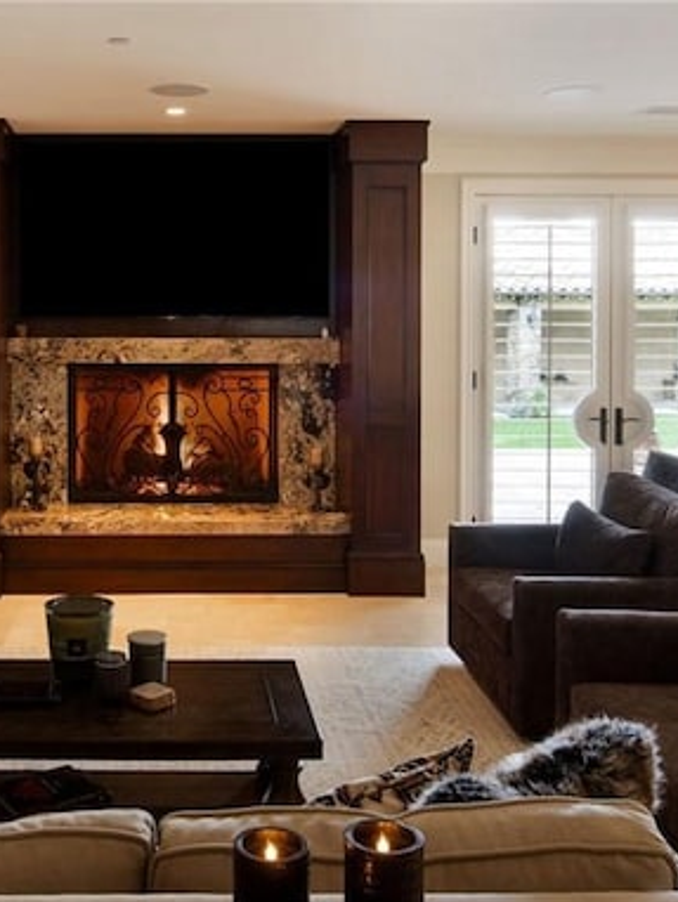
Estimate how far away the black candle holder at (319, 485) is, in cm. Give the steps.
Endpoints: (318, 465), (320, 511)
True span ≈ 28.2 cm
Apparent span = √((320 − 318)² + (511 − 465)²) = 46 px
Focal length ≈ 1180 px
Depth = focal length × true span / apparent span = 1180 × 28.2 / 46 = 723.4 cm
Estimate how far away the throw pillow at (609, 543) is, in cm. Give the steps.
Endpoints: (555, 538), (651, 538)
True span ≈ 36.0 cm
Apparent span = 651 − 555 = 96 px
Depth = focal length × true span / apparent span = 1180 × 36.0 / 96 = 442.5 cm
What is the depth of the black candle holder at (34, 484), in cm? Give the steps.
Endpoints: (35, 456), (37, 511)
True span ≈ 32.8 cm
Apparent span = √((37 − 35)² + (511 − 456)²) = 55 px
Depth = focal length × true span / apparent span = 1180 × 32.8 / 55 = 703.7 cm
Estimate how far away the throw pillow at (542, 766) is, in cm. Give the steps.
Endpoints: (416, 798), (661, 803)
True span ≈ 34.4 cm
Apparent span = √((661 − 416)² + (803 − 798)²) = 245 px
Depth = focal length × true span / apparent span = 1180 × 34.4 / 245 = 165.7 cm
